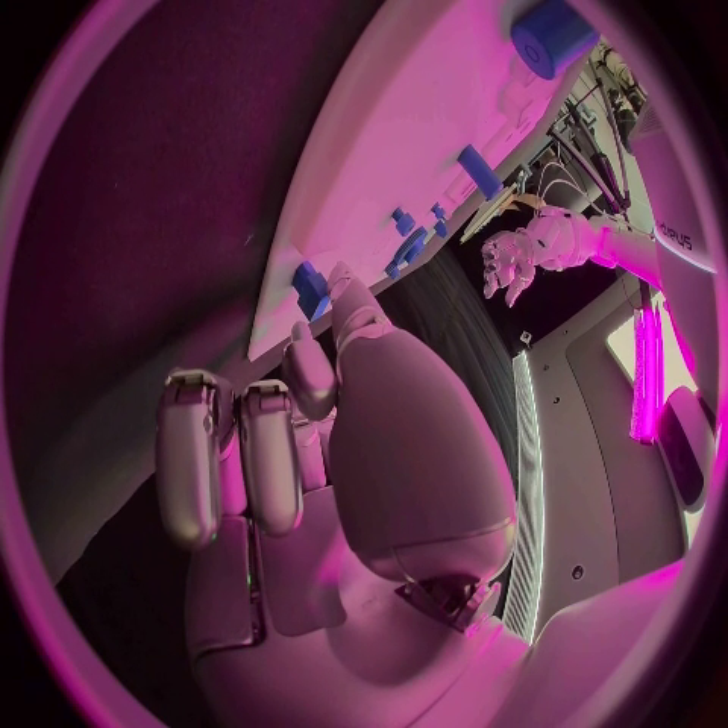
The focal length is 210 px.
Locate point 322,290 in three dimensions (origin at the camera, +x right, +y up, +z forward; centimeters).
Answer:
(-2.2, 3.5, 11.8)

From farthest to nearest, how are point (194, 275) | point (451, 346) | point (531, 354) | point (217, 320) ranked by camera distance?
point (531, 354)
point (451, 346)
point (217, 320)
point (194, 275)

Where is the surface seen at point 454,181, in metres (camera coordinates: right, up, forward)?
(0.113, 0.174, 0.191)

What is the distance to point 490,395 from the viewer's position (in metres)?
1.477

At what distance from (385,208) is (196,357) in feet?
0.461

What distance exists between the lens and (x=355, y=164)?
0.065 meters

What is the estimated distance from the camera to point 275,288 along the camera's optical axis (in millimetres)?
119

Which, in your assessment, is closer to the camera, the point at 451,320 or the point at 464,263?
the point at 451,320

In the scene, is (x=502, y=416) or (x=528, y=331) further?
(x=528, y=331)

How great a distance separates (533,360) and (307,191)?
10.713 ft

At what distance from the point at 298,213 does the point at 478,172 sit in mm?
136

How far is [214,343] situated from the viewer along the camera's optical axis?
11.3 cm

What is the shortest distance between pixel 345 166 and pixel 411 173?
0.197ft

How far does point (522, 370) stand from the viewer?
224.3 cm

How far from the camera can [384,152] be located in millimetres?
69

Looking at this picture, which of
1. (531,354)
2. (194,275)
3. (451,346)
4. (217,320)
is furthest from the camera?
(531,354)

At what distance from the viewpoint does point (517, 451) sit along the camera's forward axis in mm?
1513

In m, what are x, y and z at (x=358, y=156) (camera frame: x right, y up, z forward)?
(0.000, 0.062, 0.062)

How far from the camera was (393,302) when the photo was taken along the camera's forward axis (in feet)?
3.406

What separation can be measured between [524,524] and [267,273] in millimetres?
1852

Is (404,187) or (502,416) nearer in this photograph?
(404,187)

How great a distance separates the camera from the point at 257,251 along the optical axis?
9.0 cm

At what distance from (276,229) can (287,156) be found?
0.105 ft
